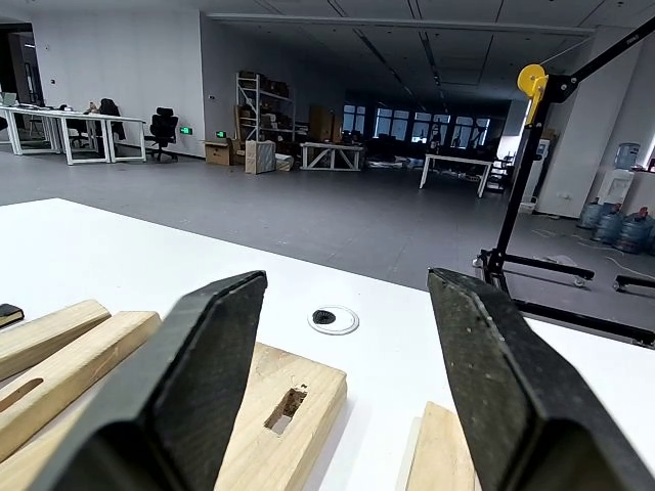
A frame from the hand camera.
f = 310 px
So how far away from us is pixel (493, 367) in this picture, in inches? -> Approx. 2.4 inches
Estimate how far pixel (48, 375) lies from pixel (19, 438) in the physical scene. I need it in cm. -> Approx. 4.5 centimetres
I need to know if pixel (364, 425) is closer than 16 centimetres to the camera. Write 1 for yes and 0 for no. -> 0
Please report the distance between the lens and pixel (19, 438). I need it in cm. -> Approx. 18.2 centimetres
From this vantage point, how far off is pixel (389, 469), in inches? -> Approx. 8.1 inches
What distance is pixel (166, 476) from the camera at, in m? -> Approx. 0.055 metres
